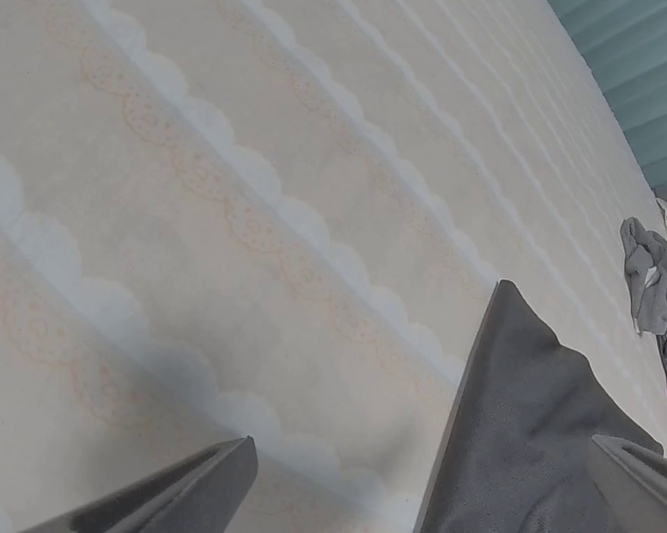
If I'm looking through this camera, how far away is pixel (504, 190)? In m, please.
Close to 0.266 meters.
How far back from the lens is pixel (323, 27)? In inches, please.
Pixel (323, 27) sits about 7.8 inches away.
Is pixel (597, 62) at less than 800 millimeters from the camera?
no
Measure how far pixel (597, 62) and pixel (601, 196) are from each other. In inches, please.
Best guess: 44.8 inches.
